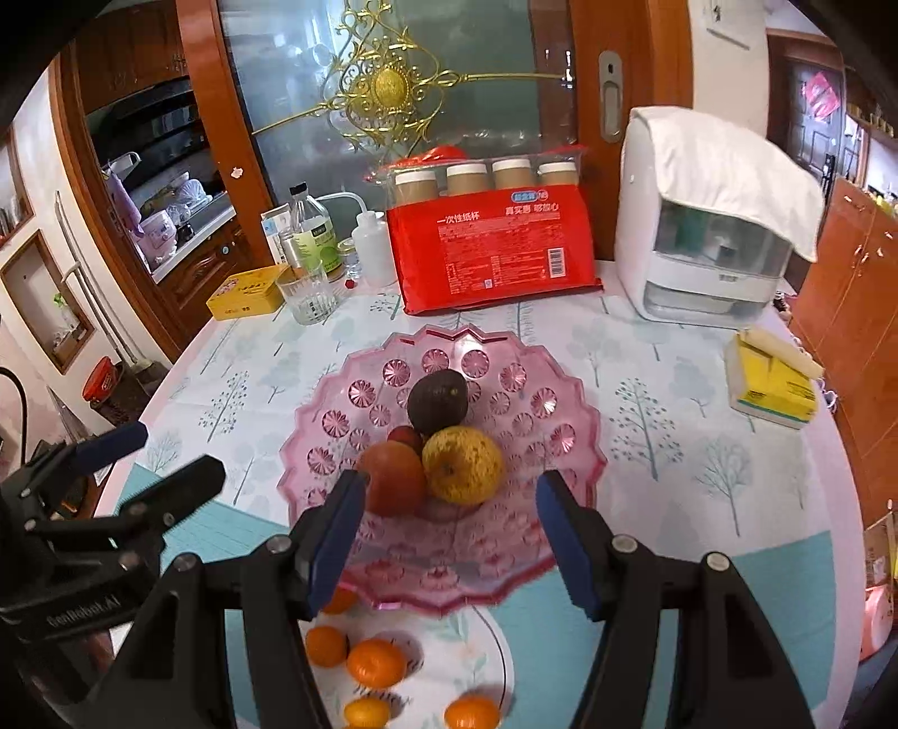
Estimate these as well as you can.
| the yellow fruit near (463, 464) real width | 0.064 metres |
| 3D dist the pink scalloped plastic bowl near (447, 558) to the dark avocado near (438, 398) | 0.134 metres |
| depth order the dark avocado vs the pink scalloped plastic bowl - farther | the dark avocado |
